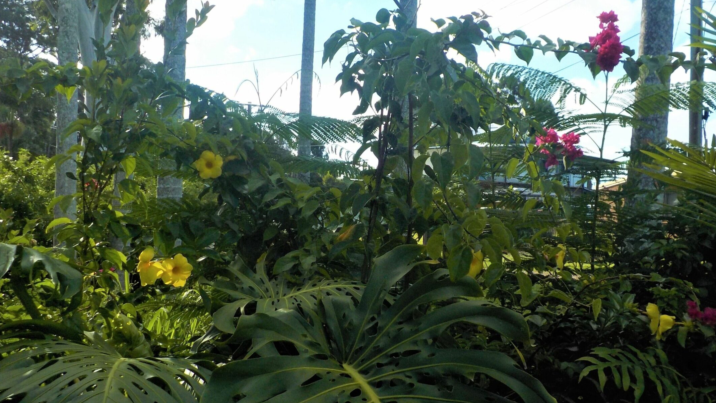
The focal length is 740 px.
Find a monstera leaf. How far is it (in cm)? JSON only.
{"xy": [269, 293], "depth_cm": 217.9}
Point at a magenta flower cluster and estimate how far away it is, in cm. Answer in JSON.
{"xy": [607, 42], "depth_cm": 249.3}
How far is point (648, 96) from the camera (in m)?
3.260
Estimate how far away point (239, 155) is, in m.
2.467
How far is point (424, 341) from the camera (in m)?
1.906
